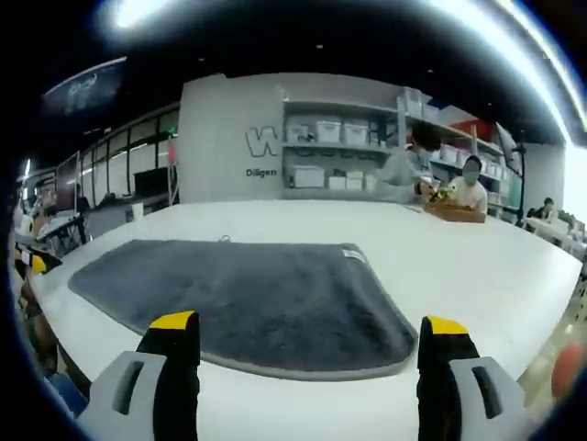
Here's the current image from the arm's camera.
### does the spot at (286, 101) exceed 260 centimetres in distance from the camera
No.

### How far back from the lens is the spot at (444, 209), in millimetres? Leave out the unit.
788

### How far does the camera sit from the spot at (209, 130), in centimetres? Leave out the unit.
234.1

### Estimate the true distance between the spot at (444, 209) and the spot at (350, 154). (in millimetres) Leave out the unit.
2120

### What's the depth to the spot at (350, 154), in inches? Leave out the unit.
104.7

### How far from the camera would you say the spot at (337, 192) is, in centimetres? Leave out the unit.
241.4

